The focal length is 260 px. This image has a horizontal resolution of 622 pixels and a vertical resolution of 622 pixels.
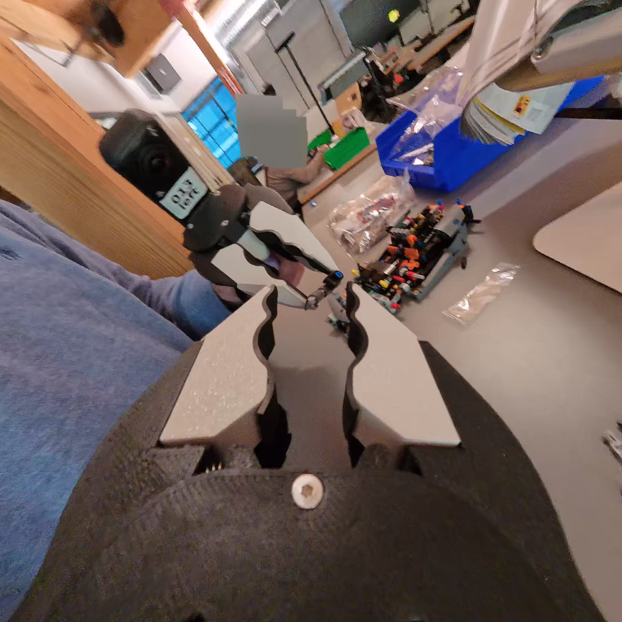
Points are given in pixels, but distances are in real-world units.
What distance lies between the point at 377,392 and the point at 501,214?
0.390 m

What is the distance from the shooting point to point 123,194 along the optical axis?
1.833 feet

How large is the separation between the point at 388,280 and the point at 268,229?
18.9 centimetres

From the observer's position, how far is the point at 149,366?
0.895 feet

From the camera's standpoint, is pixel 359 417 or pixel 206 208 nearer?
pixel 359 417

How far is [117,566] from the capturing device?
4.1 cm

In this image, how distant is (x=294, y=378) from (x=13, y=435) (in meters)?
0.274

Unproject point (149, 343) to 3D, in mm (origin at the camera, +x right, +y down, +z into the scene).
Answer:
(-184, 37, 296)

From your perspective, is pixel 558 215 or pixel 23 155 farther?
pixel 23 155

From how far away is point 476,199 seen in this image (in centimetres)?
39.5

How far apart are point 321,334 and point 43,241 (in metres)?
0.354

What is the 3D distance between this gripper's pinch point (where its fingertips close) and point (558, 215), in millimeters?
329

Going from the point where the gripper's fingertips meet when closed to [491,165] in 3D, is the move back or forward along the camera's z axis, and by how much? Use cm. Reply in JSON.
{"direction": "forward", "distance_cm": 27.5}

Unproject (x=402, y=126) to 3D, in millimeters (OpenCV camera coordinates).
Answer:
(192, -387, 548)

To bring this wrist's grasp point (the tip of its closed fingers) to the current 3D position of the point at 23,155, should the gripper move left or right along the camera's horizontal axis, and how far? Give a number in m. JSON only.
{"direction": "left", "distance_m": 0.548}

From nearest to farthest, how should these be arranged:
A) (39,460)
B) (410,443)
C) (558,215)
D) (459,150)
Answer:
(410,443)
(39,460)
(558,215)
(459,150)

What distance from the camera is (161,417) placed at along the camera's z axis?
0.219ft

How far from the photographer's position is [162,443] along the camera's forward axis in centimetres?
6.1

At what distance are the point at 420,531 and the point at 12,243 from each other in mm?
369

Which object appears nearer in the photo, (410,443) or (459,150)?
(410,443)

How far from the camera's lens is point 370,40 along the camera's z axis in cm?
492.2

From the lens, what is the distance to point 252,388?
0.244 feet

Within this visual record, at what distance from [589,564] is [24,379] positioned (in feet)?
1.238

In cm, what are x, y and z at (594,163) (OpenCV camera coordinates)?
(33.8, -17.6, 31.1)

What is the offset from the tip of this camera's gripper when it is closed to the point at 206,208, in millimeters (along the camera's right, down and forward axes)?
(-97, -80, 89)

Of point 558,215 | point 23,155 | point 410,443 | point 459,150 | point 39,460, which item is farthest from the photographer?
point 23,155

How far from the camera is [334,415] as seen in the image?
305mm
